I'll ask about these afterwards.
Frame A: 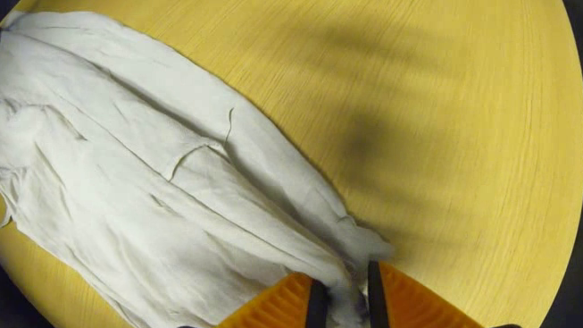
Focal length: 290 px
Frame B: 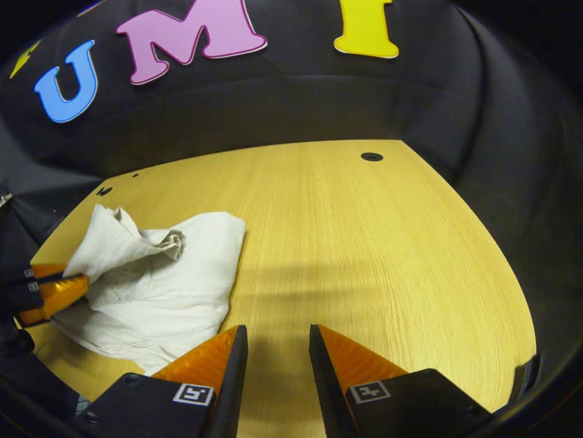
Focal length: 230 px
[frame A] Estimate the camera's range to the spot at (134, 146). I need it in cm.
18.6

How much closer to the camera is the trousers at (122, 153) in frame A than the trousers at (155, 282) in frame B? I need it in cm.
4.2

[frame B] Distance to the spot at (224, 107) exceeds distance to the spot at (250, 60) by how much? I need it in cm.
10.2

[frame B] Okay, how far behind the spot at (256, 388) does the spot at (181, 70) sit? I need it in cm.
26.7

